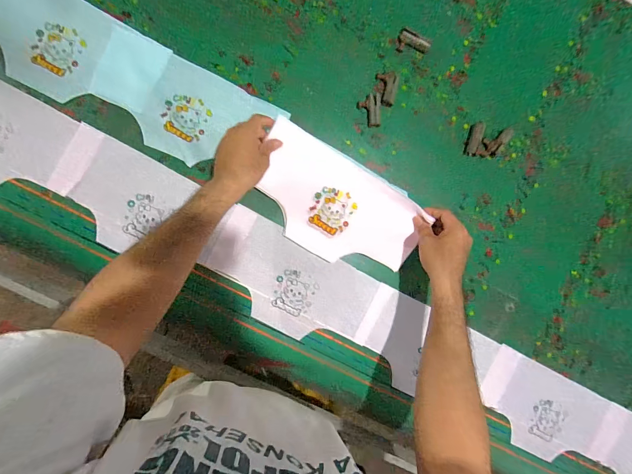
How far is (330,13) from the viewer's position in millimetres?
571

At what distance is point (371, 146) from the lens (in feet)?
1.903

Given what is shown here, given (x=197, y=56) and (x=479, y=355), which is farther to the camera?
(x=479, y=355)

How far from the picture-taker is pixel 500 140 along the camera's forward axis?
58.7cm

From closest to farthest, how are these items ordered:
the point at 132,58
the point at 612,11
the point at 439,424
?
1. the point at 439,424
2. the point at 132,58
3. the point at 612,11

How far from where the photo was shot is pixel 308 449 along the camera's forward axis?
0.353 m

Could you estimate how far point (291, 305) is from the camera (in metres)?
0.576

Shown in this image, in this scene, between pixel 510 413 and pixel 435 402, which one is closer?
pixel 435 402

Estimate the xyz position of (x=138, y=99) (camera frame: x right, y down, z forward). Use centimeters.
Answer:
(-30.1, -23.4, 53.2)

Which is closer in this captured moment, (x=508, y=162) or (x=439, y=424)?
(x=439, y=424)

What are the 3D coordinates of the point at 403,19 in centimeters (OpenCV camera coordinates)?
(15.9, -39.8, 57.3)

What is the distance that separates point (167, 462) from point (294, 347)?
36.1 centimetres

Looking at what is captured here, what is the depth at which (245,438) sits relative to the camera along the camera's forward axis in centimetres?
32.0

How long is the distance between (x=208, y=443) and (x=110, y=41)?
612mm

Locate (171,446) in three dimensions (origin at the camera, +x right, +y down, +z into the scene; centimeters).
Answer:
(-11.7, 16.9, 25.3)

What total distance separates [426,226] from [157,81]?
521 mm

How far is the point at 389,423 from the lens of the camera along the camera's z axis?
58.8 centimetres

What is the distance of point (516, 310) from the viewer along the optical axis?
613mm

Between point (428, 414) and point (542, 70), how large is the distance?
651mm

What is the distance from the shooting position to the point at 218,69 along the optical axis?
21.70 inches

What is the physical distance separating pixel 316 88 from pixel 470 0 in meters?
0.329

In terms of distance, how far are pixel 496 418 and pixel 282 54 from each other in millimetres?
825

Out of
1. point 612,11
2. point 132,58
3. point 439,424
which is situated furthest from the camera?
point 612,11
